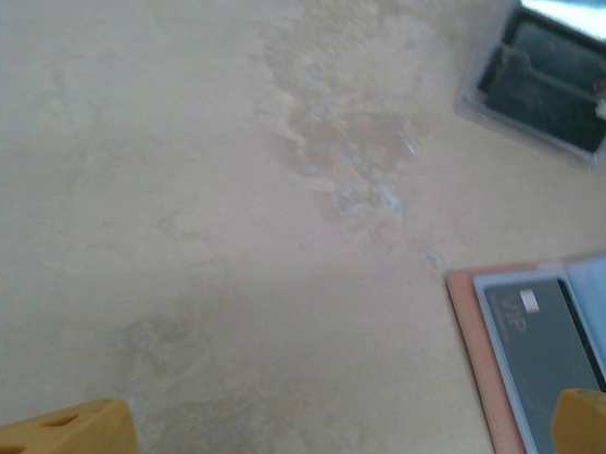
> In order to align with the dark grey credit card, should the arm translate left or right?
right
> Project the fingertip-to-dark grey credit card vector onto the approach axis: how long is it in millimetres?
105mm
